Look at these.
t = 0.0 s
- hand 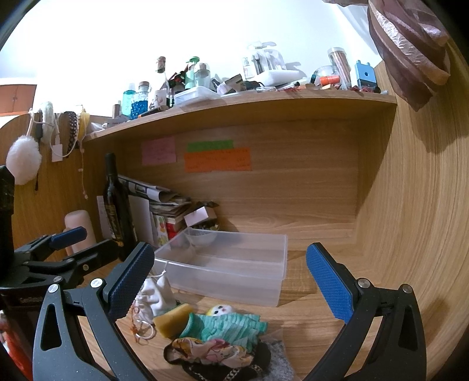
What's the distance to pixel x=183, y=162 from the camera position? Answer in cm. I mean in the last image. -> approx. 55.1 cm
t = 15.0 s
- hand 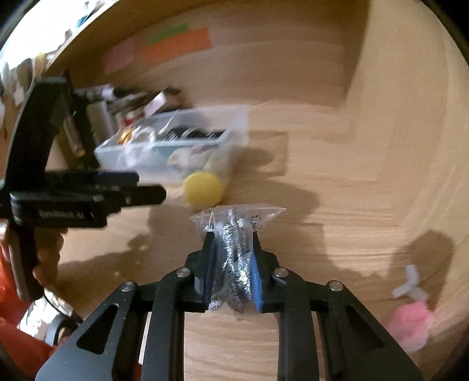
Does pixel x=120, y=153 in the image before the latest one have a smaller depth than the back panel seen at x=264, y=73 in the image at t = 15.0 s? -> nope
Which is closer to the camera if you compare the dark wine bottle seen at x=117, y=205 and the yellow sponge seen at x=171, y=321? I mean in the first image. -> the yellow sponge
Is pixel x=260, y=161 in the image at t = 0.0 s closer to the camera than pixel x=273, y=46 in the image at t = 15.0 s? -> nope
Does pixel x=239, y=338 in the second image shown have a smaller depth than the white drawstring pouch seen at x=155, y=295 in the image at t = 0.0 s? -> yep
